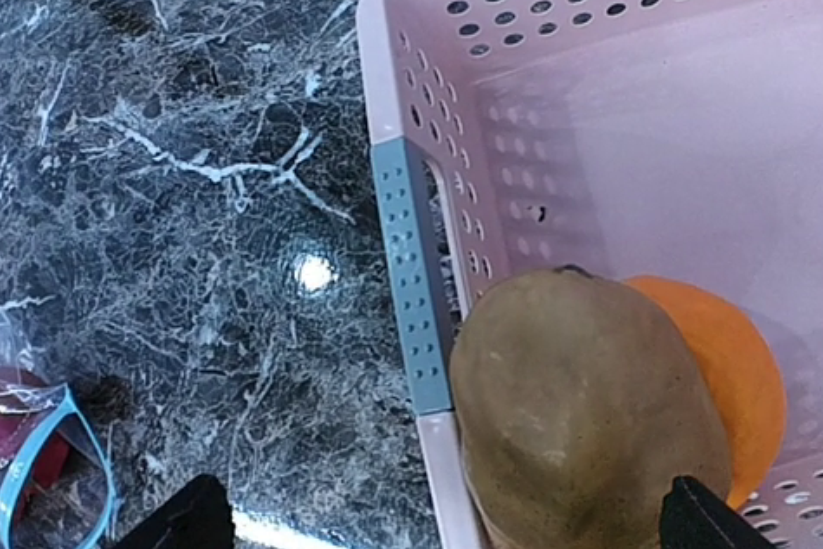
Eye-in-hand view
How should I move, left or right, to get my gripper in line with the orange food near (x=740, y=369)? right
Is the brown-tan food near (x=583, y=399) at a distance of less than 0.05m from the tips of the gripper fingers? Yes.
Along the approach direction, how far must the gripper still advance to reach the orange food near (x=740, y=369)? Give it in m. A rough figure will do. 0.05
